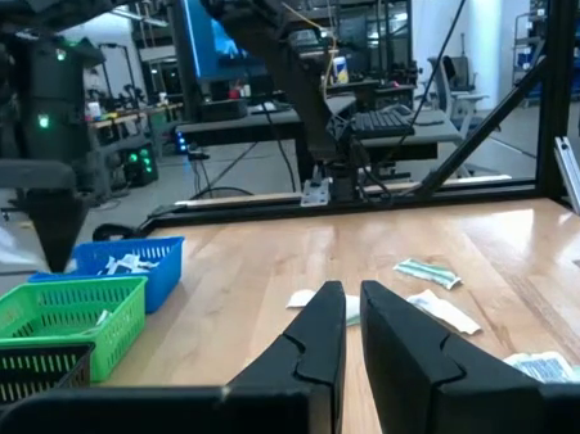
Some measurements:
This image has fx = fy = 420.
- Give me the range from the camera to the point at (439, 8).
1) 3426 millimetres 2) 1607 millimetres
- 1
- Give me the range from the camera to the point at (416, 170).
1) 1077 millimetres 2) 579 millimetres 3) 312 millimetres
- 1
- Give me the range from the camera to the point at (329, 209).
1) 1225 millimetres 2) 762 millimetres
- 2
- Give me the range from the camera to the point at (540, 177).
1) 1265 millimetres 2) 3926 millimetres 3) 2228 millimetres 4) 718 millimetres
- 4
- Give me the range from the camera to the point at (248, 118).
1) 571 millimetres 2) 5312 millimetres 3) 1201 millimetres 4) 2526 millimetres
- 3
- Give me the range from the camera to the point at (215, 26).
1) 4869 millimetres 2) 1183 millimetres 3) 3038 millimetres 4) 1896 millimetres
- 2
